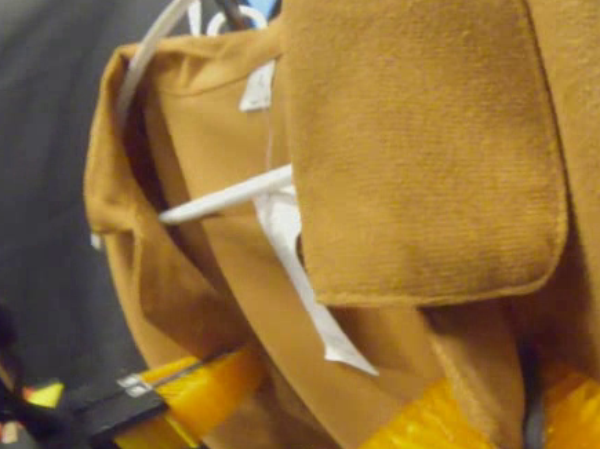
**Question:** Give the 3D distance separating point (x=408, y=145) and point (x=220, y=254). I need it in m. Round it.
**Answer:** 0.16 m

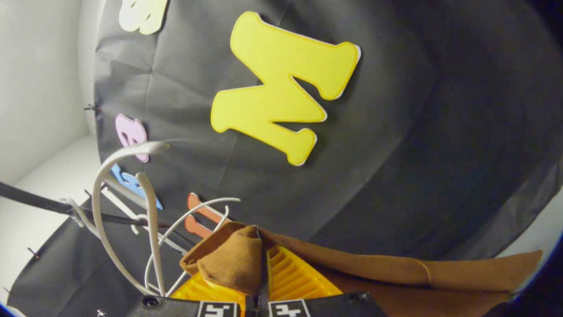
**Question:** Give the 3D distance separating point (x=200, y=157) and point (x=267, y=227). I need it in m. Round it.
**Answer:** 0.34 m

